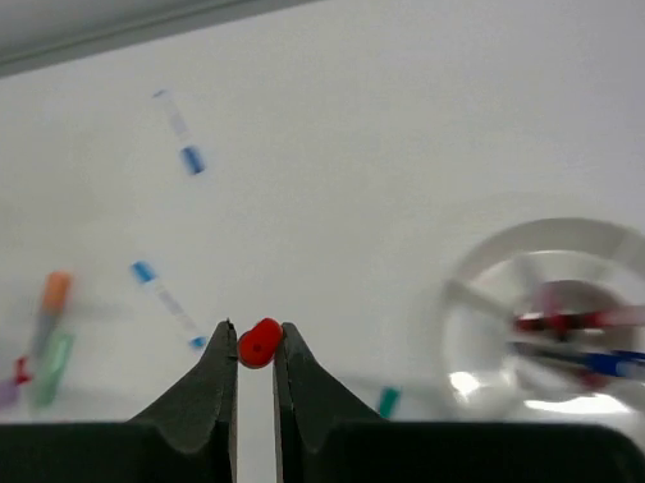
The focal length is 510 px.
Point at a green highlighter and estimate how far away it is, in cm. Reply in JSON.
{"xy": [56, 355], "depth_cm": 54.5}
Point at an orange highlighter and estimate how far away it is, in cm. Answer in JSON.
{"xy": [56, 289], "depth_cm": 56.3}
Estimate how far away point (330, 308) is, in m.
0.440
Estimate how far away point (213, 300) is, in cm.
49.1
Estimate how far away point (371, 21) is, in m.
0.497
